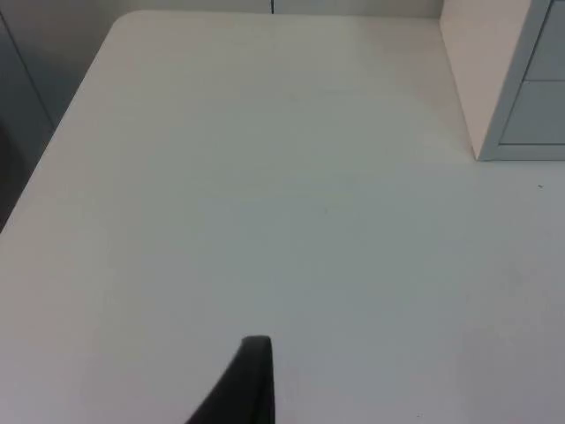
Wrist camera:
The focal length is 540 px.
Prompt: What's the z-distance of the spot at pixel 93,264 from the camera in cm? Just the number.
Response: 47.8

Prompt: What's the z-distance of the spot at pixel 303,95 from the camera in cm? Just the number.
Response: 63.2

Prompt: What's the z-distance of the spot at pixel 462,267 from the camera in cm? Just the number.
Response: 47.4

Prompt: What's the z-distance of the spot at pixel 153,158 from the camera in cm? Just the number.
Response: 56.6

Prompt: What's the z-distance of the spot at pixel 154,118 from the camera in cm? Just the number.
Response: 60.7

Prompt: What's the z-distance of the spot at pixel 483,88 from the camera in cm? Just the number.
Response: 54.2

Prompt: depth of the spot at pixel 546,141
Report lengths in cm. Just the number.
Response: 53.4

